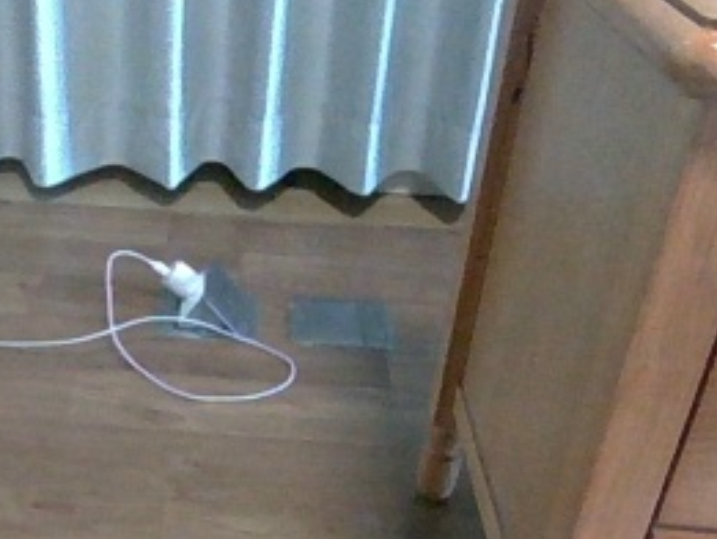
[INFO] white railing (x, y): Not in the image.
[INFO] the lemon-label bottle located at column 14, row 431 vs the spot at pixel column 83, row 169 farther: Not in frame.
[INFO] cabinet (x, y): column 608, row 314
